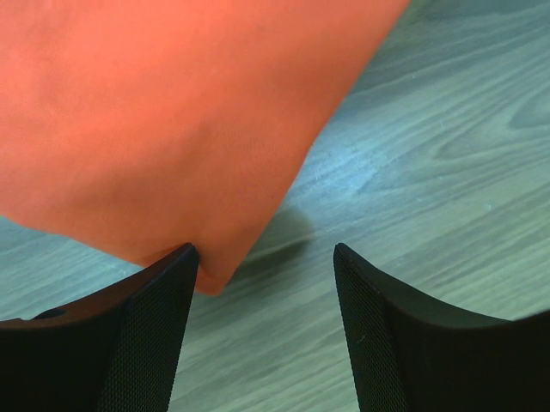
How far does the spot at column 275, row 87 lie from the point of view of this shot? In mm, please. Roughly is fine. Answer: 144 mm.
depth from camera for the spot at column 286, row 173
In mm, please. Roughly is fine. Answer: 155 mm.
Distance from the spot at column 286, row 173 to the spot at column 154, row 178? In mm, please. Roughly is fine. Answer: 58 mm.
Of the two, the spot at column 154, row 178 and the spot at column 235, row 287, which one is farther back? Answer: The spot at column 235, row 287.
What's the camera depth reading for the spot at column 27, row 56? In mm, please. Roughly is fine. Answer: 123 mm.
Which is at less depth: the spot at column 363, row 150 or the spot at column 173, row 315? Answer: The spot at column 173, row 315.
